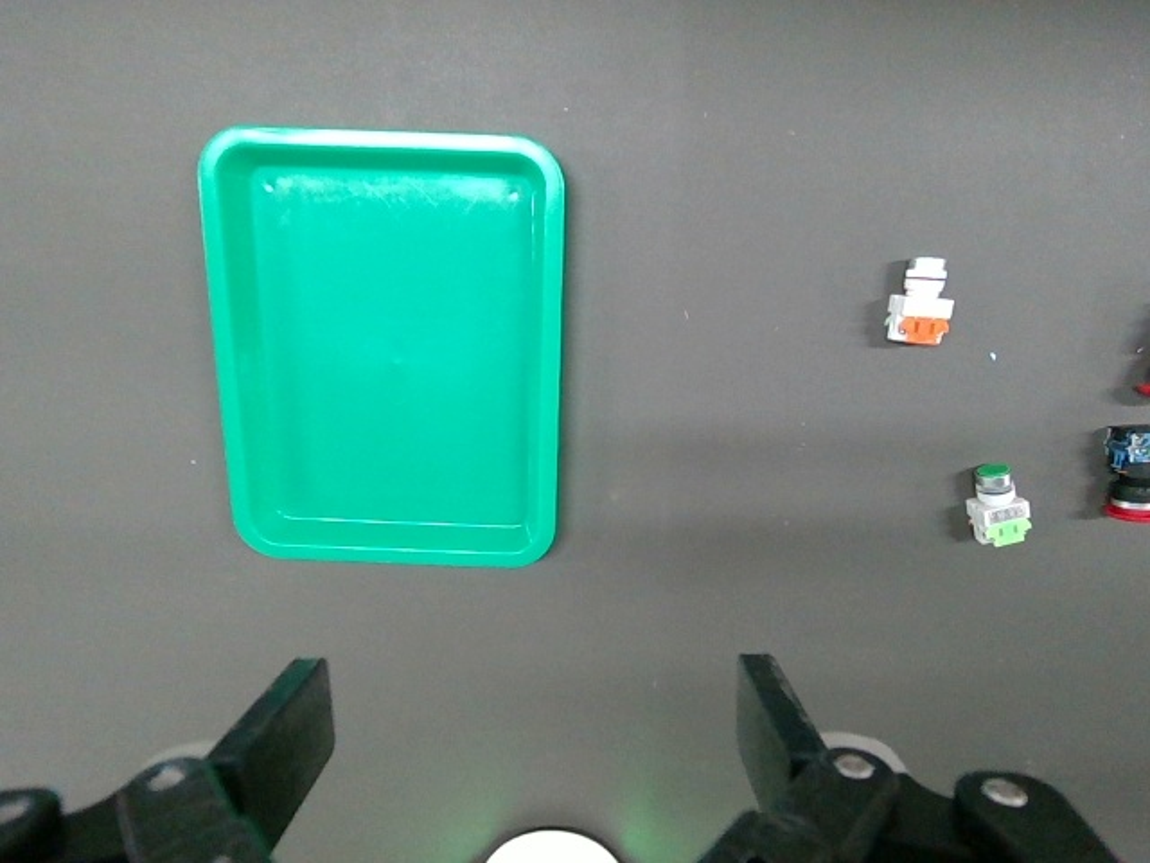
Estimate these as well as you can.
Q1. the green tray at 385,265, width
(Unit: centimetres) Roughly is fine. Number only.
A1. 26

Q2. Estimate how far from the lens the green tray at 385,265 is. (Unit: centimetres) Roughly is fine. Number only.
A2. 54

